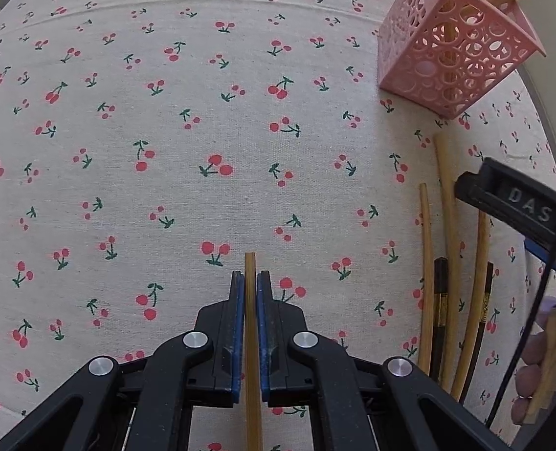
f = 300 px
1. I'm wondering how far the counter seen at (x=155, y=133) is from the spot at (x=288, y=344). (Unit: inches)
Approx. 5.2 inches
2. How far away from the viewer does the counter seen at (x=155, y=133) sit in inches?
Approx. 6.0 inches
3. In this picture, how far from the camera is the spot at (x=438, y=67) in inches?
Approx. 5.9 inches
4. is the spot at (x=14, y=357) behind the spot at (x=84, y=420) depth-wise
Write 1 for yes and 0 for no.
1
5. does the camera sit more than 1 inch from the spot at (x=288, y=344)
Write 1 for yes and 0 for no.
1
